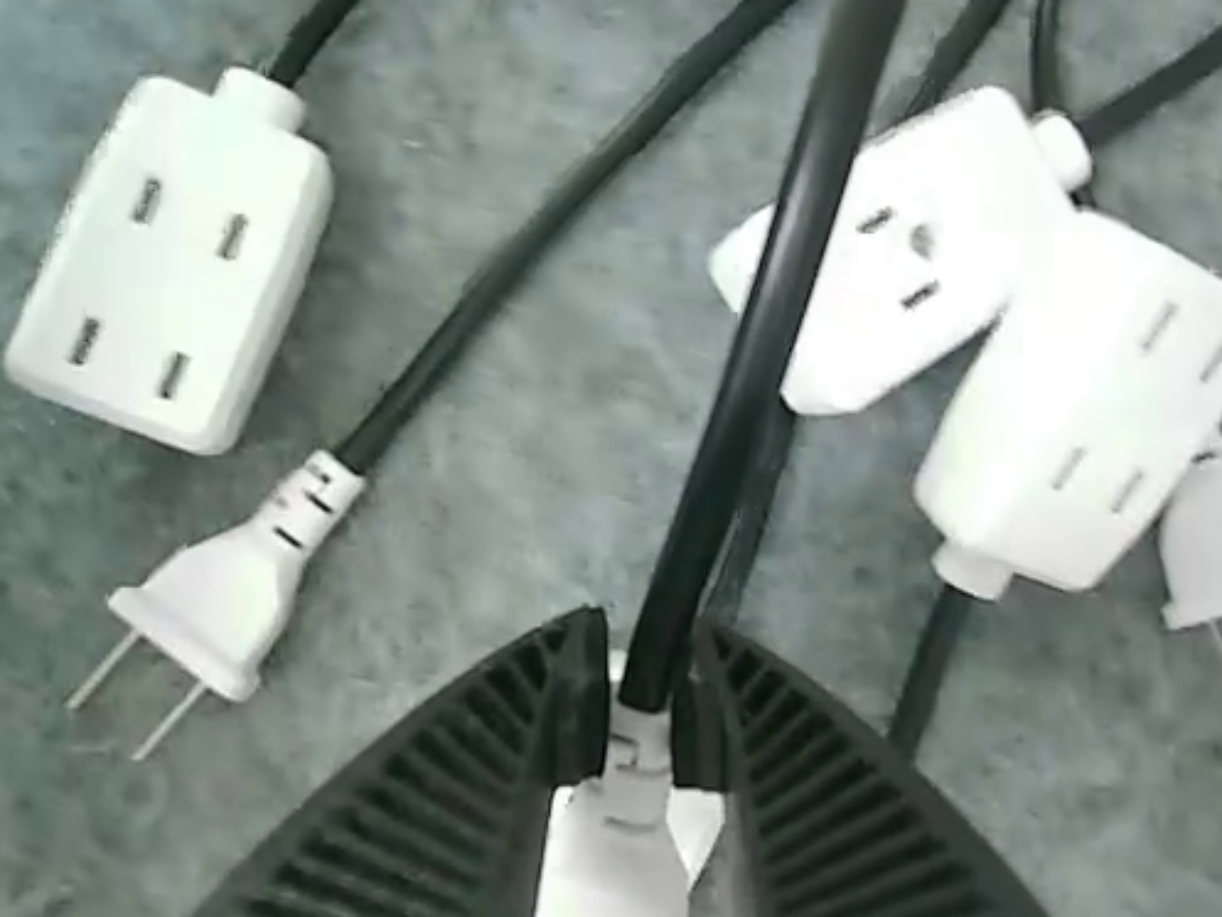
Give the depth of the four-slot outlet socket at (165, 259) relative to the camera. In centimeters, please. It's roughly 16.0 cm from the lens.
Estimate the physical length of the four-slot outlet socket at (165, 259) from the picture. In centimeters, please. Somewhere around 5.6 cm.
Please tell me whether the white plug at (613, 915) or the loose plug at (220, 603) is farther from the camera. The loose plug, by depth.
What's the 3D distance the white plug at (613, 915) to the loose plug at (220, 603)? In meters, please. About 0.080 m, straight-line.
